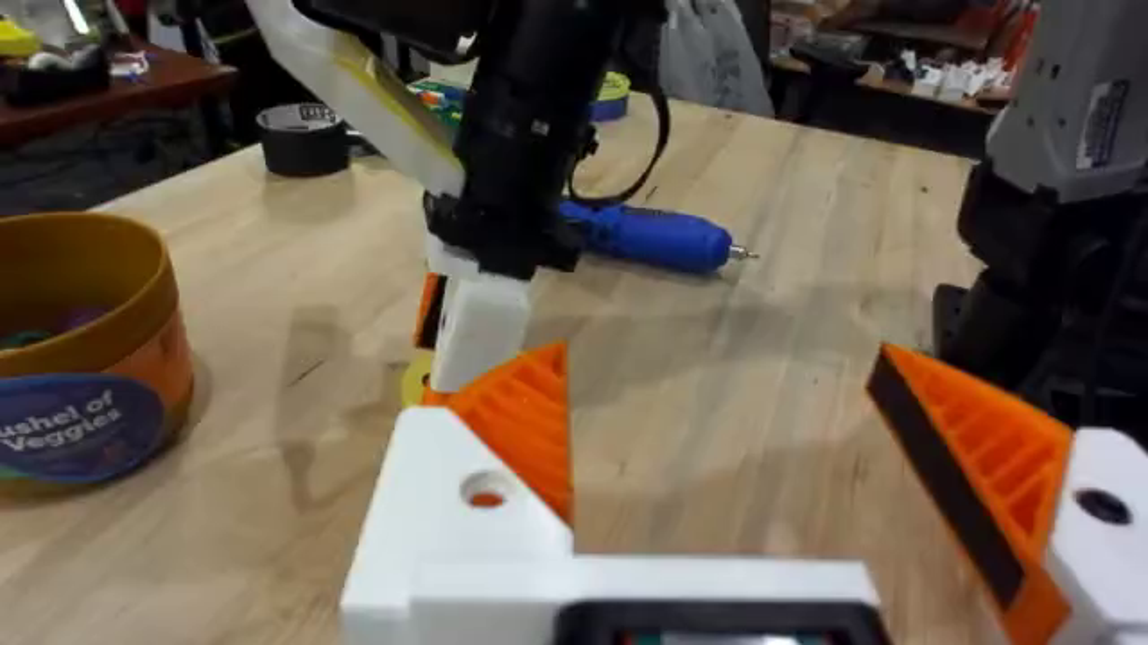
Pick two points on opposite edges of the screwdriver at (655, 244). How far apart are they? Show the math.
Real size: about 4.5 cm
Edge pixels: (652, 264), (662, 211)
Size in the image = sqrt((662 - 652)^2 + (264 - 211)^2) = 54 px
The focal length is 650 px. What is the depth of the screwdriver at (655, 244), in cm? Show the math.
Distance = focal length * real size / size in the image = 650 * 4.5 / 54 = 54.2 cm
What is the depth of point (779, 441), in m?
0.405
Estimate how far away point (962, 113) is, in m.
1.921
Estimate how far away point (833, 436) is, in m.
0.413
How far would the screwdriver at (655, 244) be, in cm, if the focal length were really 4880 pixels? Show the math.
Distance = focal length * real size / size in the image = 4880 * 4.5 / 54 = 406.7 cm
